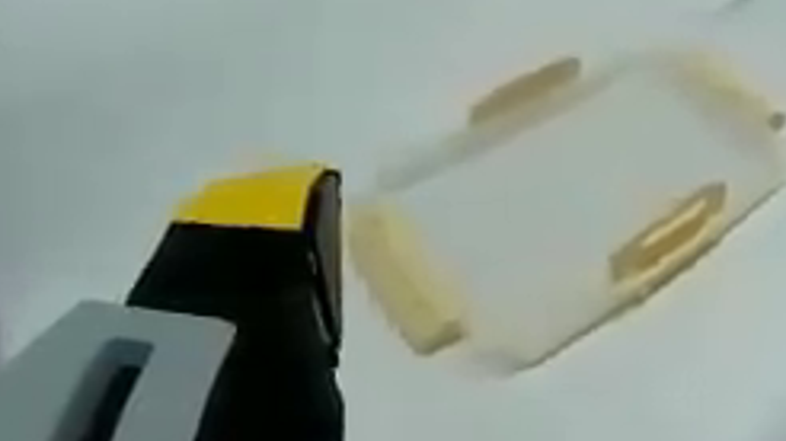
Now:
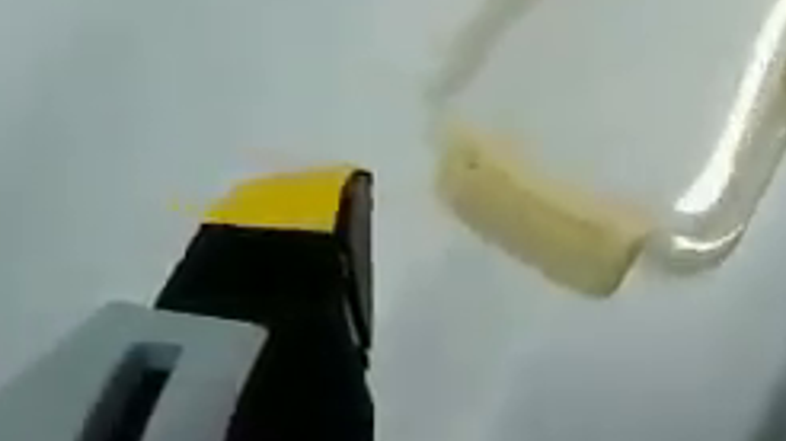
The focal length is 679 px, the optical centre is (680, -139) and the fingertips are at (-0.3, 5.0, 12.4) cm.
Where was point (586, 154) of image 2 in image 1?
[464, 263]
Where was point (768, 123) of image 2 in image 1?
[601, 297]
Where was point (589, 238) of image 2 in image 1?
[436, 314]
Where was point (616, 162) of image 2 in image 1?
[482, 279]
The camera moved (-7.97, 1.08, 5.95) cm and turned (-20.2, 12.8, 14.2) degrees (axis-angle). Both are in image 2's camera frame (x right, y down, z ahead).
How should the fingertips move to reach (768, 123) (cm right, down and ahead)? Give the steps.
In image 1: (601, 297)
Lens distortion: large, but it has little effect on this depth
Without the rotation = (601, 297) rotated by (20.2, -12.8, -14.2) degrees = (536, 44)
Parallax in x = 536 − 768 = -232 px
Pixels from centre = 536 − 680 = -144 px
Depth = (focal length × move right − pixels from centre × move ahead) / parallax = (679 × (-7.97) − (-144) × 5.95) / (-232) = (-5411.63 − (-856.8)) / (-232) = -4554.83 / (-232) = 19.6 cm
Right of the camera ≈ 2.7 cm
Down from the camera ≈ 8.0 cm
From the fingertips = (right, down, depth) − fingertips = (2.7, 8.0, 19.6) − (-0.3, 5.0, 12.4) = (3.0, 3.0, 7.2) cm
Between the fingers? no
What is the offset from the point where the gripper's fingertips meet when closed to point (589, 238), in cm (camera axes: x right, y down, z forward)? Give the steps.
In image 1: (436, 314)
Lens distortion: too large to triangulate
Estimated depth ≈ 16.9 cm
Right of the camera ≈ -2.6 cm
Down from the camera ≈ 10.6 cm
From the fingertips = (right, down, depth) − fingertips = (-2.6, 10.6, 16.9) − (-0.3, 5.0, 12.4) = (-2.3, 5.6, 4.5) cm
Between the fingers? no
